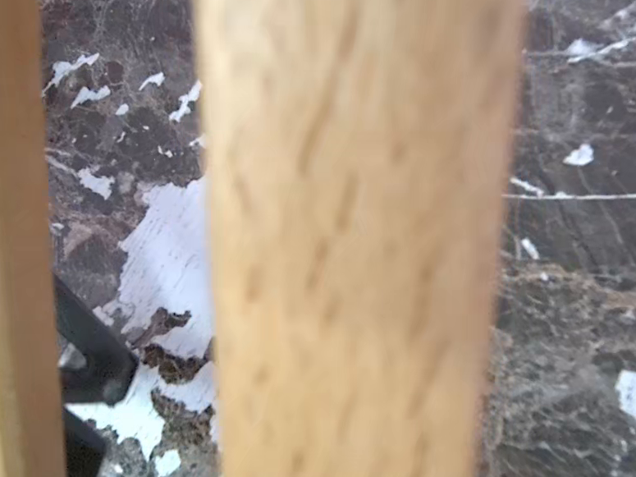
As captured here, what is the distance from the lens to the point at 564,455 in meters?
0.14

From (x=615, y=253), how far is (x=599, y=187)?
0.02 meters

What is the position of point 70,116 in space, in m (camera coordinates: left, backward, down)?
(0.116, -0.262, -0.052)

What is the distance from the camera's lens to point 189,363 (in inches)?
7.45

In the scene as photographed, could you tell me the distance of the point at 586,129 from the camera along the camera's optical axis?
0.17m

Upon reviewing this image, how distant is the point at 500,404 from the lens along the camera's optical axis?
0.15m

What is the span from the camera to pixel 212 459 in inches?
6.78

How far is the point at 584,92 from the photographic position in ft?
0.59

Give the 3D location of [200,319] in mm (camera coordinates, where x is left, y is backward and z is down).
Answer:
(41, -194, 27)

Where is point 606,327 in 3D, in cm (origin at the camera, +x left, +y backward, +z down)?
(-8.0, -15.1, 2.3)

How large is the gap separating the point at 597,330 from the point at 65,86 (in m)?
0.25

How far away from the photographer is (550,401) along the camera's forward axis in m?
0.15

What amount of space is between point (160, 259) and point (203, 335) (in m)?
0.04

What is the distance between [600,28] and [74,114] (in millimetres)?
223

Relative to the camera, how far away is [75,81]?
0.888ft

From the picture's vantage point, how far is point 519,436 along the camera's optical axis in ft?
0.48
